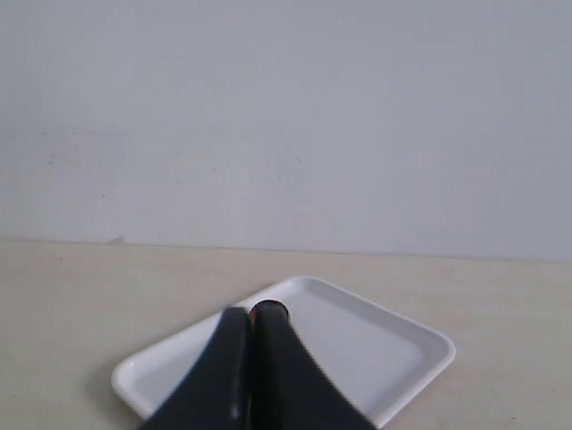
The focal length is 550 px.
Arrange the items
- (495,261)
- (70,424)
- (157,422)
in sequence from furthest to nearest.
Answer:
1. (495,261)
2. (70,424)
3. (157,422)

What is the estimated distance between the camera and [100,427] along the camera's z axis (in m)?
0.410

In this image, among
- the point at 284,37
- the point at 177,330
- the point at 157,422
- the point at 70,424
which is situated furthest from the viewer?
the point at 284,37

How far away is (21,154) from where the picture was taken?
657 millimetres

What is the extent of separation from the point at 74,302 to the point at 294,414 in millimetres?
542

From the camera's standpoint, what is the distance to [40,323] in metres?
0.531

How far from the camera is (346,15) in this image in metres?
0.586

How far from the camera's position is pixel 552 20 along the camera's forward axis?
586 mm

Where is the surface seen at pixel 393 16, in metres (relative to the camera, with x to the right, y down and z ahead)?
(0.113, -0.211, 0.586)

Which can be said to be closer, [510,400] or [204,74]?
[510,400]

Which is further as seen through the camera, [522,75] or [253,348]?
[522,75]

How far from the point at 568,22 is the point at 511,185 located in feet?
0.601

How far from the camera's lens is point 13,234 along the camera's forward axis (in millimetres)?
700

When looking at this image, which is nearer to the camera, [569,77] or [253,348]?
[253,348]

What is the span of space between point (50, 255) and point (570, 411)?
1.849ft

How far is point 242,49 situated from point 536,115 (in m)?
0.335

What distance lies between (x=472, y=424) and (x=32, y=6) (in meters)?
0.592

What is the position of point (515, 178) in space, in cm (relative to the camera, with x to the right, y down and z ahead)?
(26.6, -4.2, 65.6)

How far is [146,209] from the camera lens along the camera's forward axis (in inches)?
26.88

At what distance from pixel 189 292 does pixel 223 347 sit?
1.682 ft

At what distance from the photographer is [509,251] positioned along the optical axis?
27.30 inches

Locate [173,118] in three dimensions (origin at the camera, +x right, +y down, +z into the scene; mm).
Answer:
(-133, -113, 636)

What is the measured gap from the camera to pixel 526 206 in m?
0.669
